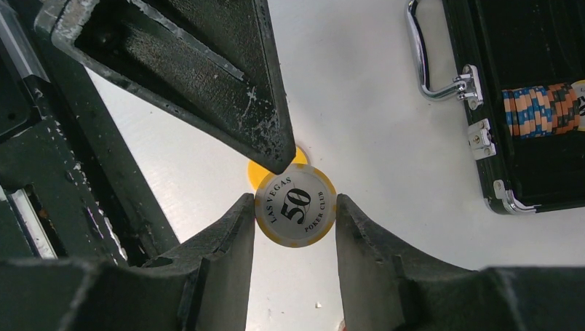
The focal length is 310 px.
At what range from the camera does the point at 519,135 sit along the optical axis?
0.23 meters

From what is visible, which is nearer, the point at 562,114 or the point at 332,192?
the point at 332,192

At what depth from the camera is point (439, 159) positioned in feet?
0.87

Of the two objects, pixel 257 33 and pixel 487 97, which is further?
pixel 487 97

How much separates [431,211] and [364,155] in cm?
7.3

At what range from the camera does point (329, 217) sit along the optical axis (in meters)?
0.15

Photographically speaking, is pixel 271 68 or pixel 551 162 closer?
pixel 271 68

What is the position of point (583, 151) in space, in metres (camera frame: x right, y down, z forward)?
(0.240, -0.011, 0.250)

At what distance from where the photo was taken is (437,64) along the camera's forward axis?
275 millimetres

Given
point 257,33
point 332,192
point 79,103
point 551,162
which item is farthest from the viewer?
point 79,103

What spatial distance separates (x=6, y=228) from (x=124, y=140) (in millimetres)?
114

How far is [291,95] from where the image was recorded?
0.27 meters

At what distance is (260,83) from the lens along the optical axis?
110mm

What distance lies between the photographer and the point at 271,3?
0.29m

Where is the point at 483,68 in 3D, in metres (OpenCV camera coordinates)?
(0.147, -0.075, 0.235)

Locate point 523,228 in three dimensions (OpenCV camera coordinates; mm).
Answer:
(194, 52, 256)

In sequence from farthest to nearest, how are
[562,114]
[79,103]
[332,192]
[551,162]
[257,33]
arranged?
[79,103] > [551,162] > [562,114] > [332,192] > [257,33]

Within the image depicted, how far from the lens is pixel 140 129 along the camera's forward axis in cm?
27.2

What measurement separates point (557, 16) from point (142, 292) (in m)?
0.36

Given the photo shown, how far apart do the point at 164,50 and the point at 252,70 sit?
0.094 ft

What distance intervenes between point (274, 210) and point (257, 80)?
0.06m

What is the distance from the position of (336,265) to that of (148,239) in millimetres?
157

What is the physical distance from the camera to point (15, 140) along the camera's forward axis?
269 mm
